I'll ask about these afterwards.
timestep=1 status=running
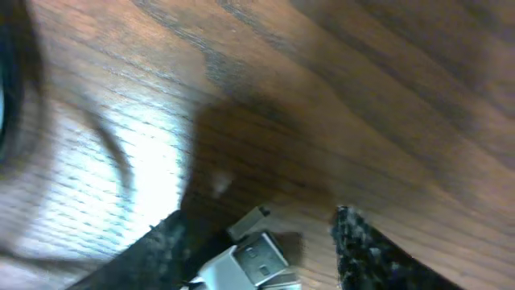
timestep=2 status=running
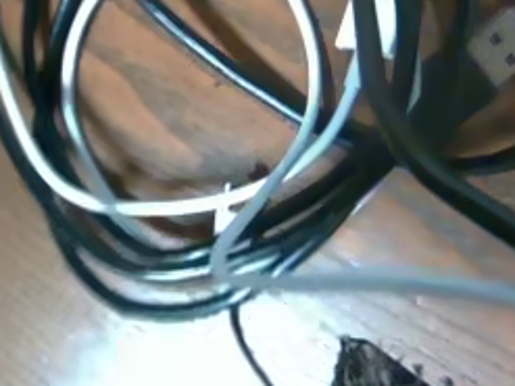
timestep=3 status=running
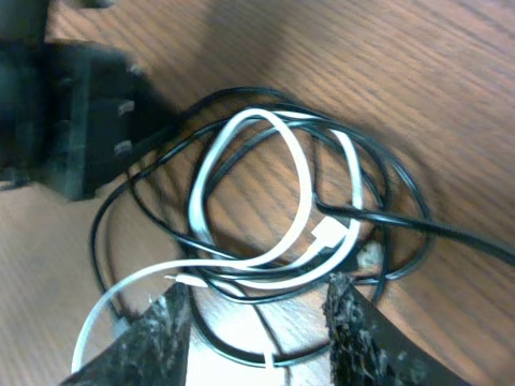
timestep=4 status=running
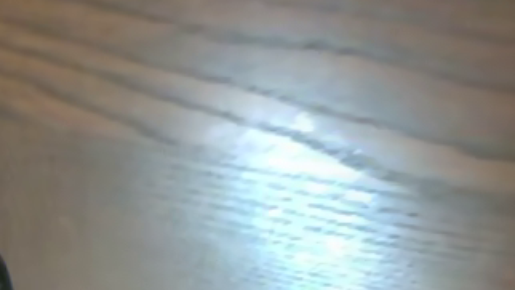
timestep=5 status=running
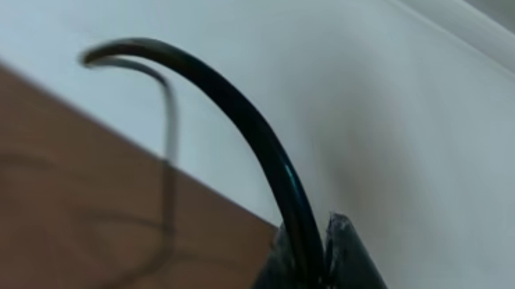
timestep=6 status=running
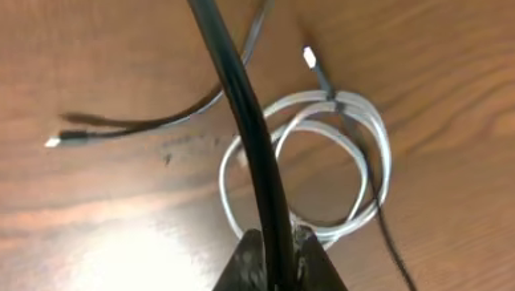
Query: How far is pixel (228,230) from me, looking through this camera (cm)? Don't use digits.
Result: thirty-five centimetres
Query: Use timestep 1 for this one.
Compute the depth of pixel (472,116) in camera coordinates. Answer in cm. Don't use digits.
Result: ten centimetres
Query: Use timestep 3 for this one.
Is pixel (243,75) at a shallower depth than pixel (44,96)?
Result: no
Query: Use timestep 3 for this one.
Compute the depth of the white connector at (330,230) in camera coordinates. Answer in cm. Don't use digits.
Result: twenty centimetres
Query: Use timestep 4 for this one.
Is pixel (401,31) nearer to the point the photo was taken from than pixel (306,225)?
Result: yes
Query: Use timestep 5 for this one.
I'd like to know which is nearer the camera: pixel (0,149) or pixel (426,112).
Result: pixel (426,112)
